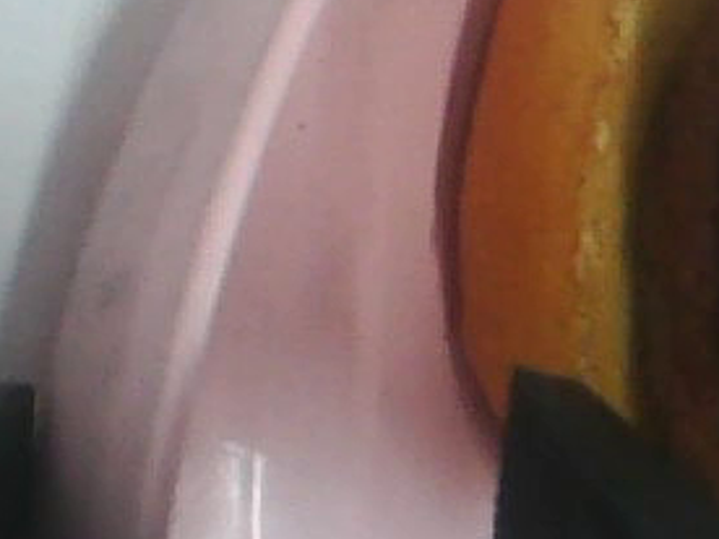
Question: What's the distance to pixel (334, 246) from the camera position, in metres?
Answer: Roughly 0.155 m.

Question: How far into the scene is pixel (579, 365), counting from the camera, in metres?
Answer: Roughly 0.159 m.

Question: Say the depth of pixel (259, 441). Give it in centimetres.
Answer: Roughly 15.2 cm.

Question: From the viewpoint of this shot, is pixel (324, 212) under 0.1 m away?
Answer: No.

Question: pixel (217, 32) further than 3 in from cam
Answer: Yes.

